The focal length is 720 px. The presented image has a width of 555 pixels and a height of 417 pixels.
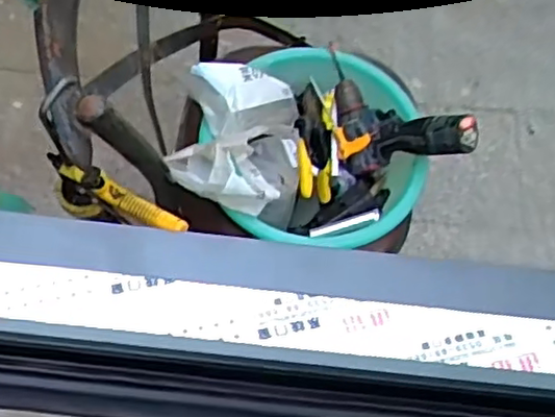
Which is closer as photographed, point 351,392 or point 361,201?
point 351,392

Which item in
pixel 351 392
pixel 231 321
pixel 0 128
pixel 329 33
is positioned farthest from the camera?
pixel 329 33

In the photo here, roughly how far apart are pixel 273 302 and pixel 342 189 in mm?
755

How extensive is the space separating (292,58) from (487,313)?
81.9 cm

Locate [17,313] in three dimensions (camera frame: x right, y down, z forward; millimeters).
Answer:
(-107, 43, 290)

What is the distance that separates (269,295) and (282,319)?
0.012 m

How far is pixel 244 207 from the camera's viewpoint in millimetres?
971

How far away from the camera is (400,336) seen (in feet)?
0.983

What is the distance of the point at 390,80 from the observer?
3.606 ft

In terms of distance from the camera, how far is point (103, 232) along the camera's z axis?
0.298m

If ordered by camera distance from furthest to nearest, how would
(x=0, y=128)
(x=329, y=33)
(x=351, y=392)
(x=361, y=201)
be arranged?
(x=329, y=33), (x=0, y=128), (x=361, y=201), (x=351, y=392)

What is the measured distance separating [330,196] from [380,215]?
0.254 ft

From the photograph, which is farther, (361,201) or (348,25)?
(348,25)

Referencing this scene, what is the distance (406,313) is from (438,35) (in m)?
1.641

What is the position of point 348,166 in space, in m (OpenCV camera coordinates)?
(0.106, -0.063, 1.082)

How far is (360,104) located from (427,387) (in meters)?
0.789

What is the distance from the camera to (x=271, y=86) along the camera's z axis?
1043 mm

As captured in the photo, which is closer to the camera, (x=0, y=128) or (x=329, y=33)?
(x=0, y=128)

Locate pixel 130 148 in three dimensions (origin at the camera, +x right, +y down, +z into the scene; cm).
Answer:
(-15.4, -6.3, 74.8)

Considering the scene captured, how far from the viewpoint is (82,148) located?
0.669 m

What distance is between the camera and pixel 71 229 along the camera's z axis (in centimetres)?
29.5

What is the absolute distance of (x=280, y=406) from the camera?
0.351 m

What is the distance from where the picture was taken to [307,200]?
1.038m
